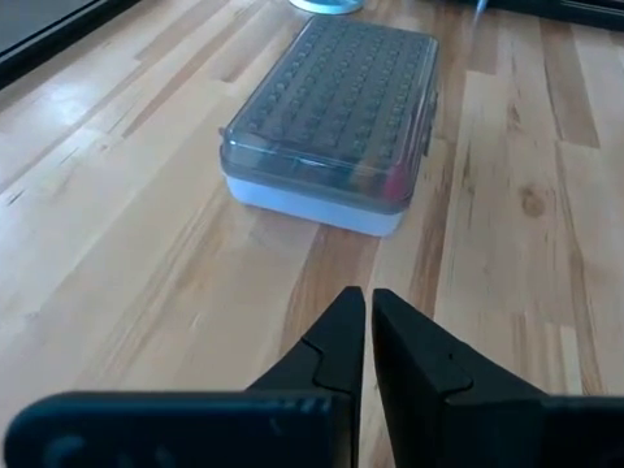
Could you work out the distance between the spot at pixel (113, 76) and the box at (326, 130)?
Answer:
roughly 26.5 centimetres
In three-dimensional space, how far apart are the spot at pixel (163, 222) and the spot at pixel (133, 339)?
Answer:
roughly 8.9 centimetres
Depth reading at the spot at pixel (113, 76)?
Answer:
roughly 42.0 centimetres
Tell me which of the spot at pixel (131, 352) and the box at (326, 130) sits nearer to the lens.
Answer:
the spot at pixel (131, 352)
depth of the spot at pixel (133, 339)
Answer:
roughly 24.0 centimetres
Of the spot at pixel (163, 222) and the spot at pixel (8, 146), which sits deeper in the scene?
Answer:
the spot at pixel (8, 146)
